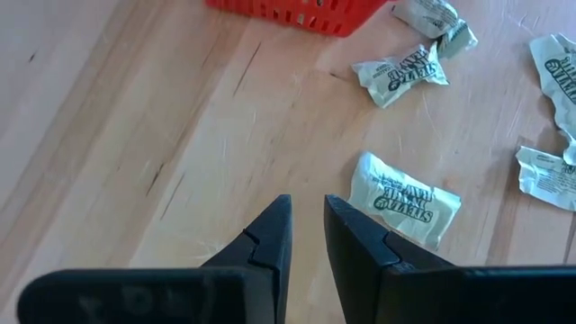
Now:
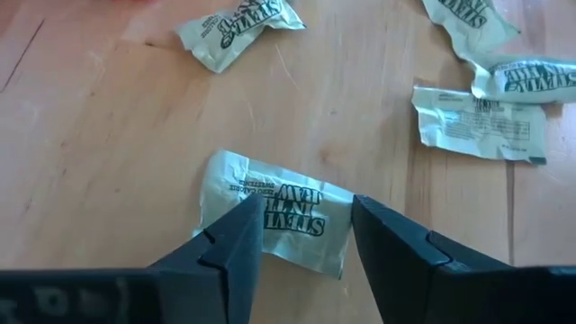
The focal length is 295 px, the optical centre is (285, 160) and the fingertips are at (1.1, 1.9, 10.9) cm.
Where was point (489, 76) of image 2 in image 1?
out of view
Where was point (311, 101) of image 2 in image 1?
[442, 140]
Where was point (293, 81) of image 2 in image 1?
[432, 123]
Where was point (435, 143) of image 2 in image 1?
[528, 191]
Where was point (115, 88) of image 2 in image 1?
[308, 104]
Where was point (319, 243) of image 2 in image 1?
[426, 227]
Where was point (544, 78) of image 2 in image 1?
out of view
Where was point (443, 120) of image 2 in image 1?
[537, 175]
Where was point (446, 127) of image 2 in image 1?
[539, 181]
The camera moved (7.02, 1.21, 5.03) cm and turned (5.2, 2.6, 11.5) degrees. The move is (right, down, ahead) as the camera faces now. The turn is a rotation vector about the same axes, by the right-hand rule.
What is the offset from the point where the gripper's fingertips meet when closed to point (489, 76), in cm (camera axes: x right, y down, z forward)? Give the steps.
Same point in image 1: out of view, so can't triangulate
Estimated depth: about 12.8 cm
Right of the camera: about 9.0 cm
Down from the camera: about -3.7 cm
From the fingertips = (right, down, depth) - fingertips = (9.0, -3.7, 12.8) - (1.1, 1.9, 10.9) = (7.9, -5.6, 1.9) cm
If I closed now, would that point be between the fingertips? no
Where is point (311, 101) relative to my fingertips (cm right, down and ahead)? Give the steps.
Same point in image 1: (442, 140)
Lens distortion: small
Without the rotation = (442, 140) rotated by (-5.2, -2.6, -11.5) degrees = (420, 138)
Parallax in x = 420 - 311 = 109 px
Pixels from centre = 420 - 285 = 135 px
Depth = (focal length * move right - pixels from centre * move ahead) / parallax = (295 * 7.02 - 135 * 5.03) / 109 = (2070.9 - 679.05) / 109 = 1391.85 / 109 = 12.8 cm
Right of the camera = (x - centre x) * depth / focal length = (311 - 285) * 12.8 / 295 = 1.1 cm
Down from the camera = (y - centre y) * depth / focal length = (101 - 160) * 12.8 / 295 = -2.6 cm
From the fingertips = (right, down, depth) - fingertips = (1.1, -2.6, 12.8) - (1.1, 1.9, 10.9) = (0.0, -4.5, 1.9) cm
If I closed now, would that point be between the fingertips? no
